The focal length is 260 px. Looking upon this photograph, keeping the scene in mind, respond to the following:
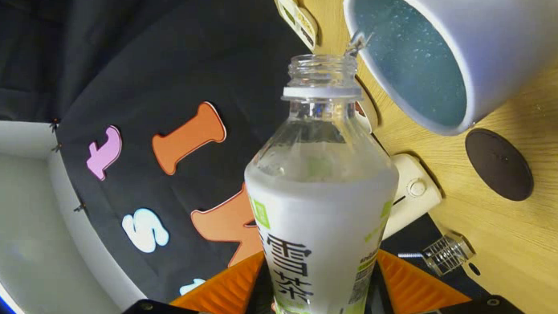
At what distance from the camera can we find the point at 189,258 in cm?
82.7

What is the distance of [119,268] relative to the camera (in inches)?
38.81

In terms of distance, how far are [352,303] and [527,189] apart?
0.245 meters

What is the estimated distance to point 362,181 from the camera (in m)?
0.082

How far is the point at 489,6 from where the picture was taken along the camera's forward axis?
0.197 ft

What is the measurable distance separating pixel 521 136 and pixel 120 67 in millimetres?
1218

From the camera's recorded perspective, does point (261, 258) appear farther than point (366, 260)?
Yes

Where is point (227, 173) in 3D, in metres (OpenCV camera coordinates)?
(-0.153, 0.058, 0.770)

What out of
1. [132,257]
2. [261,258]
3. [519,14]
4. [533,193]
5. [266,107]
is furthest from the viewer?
[132,257]

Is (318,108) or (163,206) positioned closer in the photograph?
(318,108)

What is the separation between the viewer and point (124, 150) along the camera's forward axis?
88.3 cm

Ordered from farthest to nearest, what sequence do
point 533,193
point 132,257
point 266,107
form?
point 132,257, point 266,107, point 533,193

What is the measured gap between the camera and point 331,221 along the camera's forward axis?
8.2 centimetres

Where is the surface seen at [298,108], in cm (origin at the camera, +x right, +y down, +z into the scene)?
(0.7, -2.0, 9.3)

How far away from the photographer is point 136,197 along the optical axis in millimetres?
872

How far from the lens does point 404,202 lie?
389 mm

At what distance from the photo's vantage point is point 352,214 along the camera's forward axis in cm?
8.2

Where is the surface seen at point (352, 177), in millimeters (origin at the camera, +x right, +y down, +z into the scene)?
(23, 8, 82)

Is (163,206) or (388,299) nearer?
(388,299)

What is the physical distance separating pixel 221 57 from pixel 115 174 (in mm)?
659

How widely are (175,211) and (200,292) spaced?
0.804 meters

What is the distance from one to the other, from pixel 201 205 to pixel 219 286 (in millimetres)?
731

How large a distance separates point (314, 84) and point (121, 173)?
1.027 m
